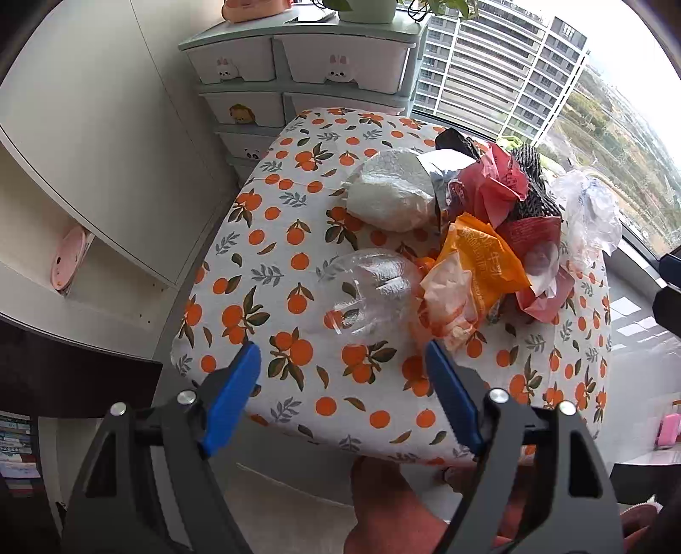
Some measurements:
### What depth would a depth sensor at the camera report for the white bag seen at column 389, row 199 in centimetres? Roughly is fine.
roughly 25 cm

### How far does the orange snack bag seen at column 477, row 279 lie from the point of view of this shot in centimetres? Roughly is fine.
roughly 24 cm

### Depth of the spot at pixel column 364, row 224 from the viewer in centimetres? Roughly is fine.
roughly 31 cm

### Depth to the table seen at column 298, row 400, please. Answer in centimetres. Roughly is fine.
roughly 25 cm

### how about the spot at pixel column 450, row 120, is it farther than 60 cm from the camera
yep

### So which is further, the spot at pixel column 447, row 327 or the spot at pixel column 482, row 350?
the spot at pixel column 482, row 350

